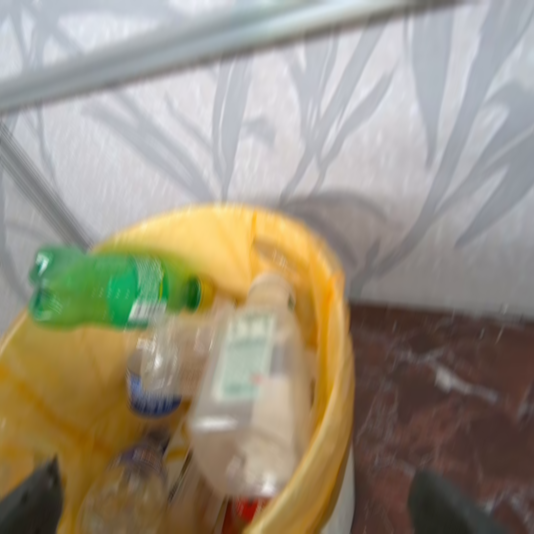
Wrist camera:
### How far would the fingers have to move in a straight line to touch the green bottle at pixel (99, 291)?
21.4 cm

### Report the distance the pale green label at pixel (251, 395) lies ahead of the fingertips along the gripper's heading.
9.0 cm

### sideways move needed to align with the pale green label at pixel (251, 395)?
1.4 cm right

